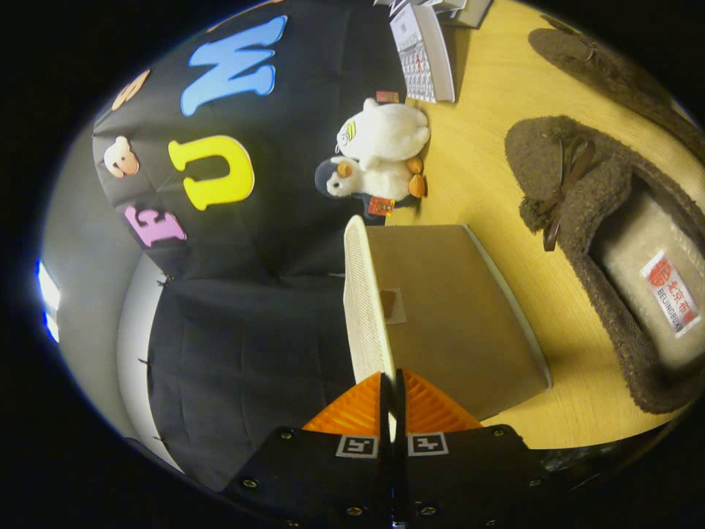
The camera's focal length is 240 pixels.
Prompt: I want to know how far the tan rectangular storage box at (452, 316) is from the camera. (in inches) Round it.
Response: 7

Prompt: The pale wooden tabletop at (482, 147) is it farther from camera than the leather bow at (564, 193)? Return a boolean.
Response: True

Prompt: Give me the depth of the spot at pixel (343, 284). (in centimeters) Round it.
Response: 105

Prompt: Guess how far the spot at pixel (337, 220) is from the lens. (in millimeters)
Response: 877

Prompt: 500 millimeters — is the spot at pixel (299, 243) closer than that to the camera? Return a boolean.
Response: False

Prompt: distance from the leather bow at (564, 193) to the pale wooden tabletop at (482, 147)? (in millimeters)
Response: 231

